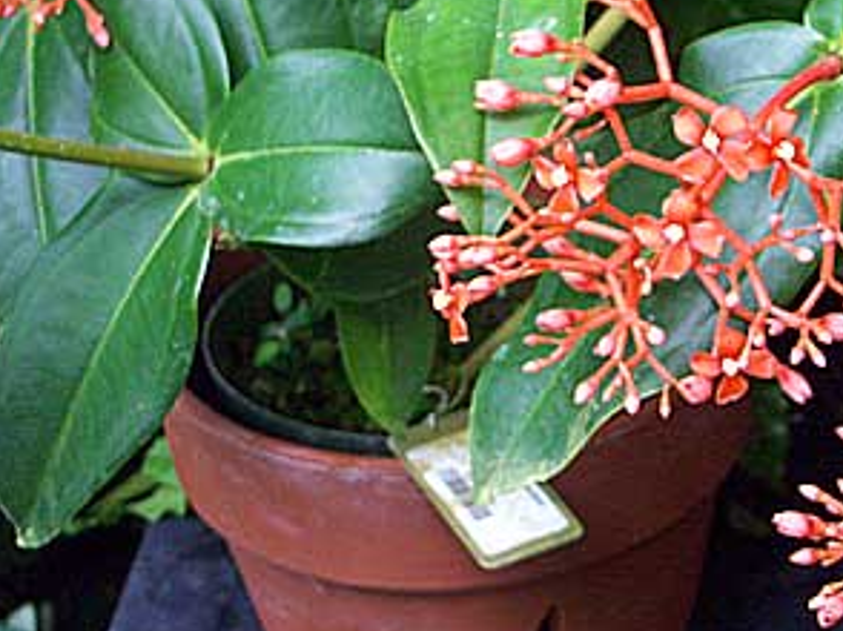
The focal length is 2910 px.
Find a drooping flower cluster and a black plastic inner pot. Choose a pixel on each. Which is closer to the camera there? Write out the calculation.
Drooping flower cluster: pixel (678, 213), depth ~ 69.0 cm
Black plastic inner pot: pixel (233, 397), depth ~ 91.7 cm
Comparison: 69.0 < 91.7
Closer to the camera: drooping flower cluster
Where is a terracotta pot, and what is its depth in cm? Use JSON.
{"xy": [448, 612], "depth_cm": 90.2}
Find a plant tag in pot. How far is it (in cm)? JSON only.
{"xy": [491, 517], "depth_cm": 86.1}
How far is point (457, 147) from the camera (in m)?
0.736
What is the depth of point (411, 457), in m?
0.870
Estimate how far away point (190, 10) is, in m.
0.837
